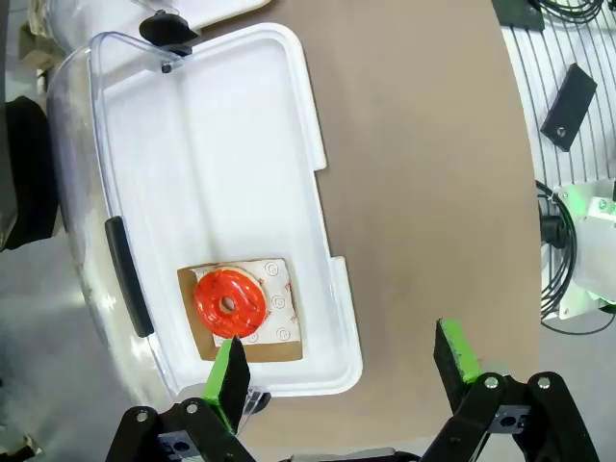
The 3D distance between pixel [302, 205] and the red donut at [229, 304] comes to 14.9cm.
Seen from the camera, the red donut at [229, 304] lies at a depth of 41.2cm.
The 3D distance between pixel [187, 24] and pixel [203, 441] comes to 42.0cm.
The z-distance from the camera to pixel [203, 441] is 8.3cm.
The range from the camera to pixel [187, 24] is 34.4cm.
